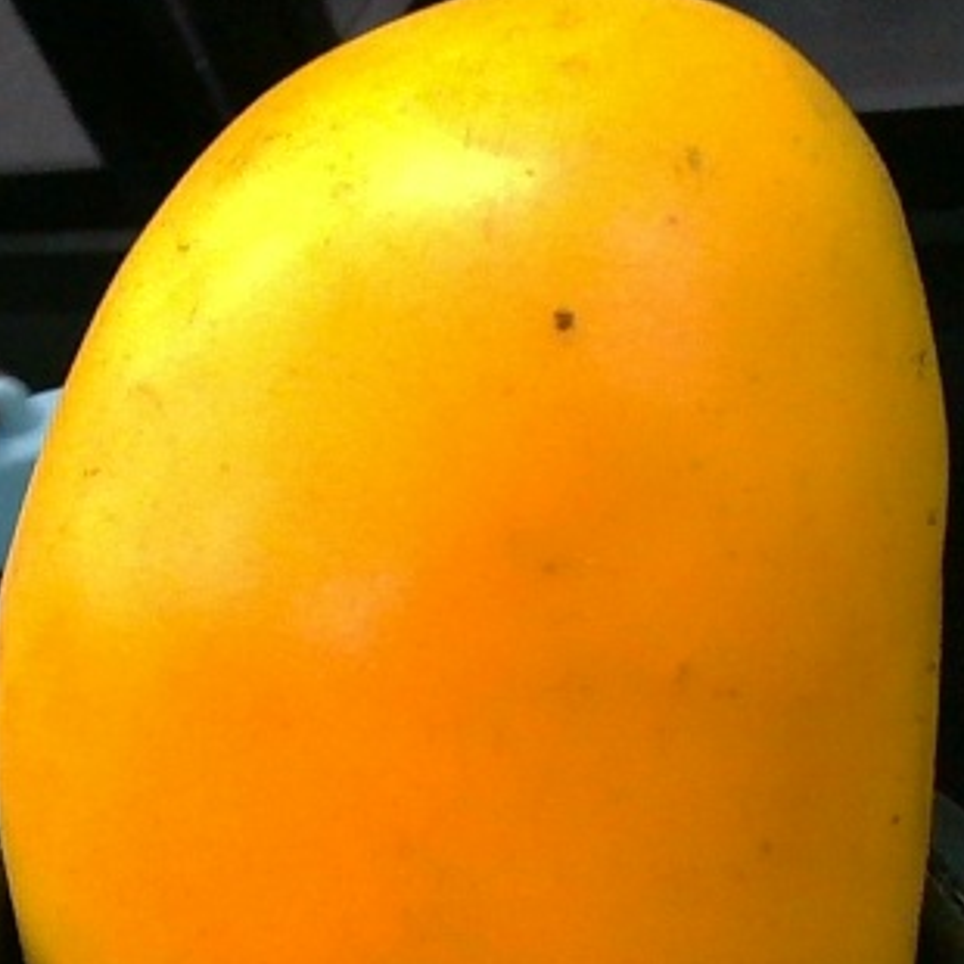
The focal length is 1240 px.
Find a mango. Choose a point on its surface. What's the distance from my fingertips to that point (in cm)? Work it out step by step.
Where the fingertips would meet: pixel (439, 769), depth ~ 10.0 cm
Mango: pixel (486, 632), depth ~ 6.4 cm
Ahead = object depth - fingertip depth = 6.4 - 10.0 = -3.6 cm
Right of the fingertips ~ 0.0 cm
Down from the fingertips ~ -1.5 cm
Distance = sqrt(ahead**2 + right**2 + down**2) = sqrt((-3.6)**2 + 0.0**2 + (-1.5)**2) = 3.9 cm
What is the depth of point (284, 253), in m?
0.070
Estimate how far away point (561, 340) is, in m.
0.065
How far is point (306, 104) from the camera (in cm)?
7.7
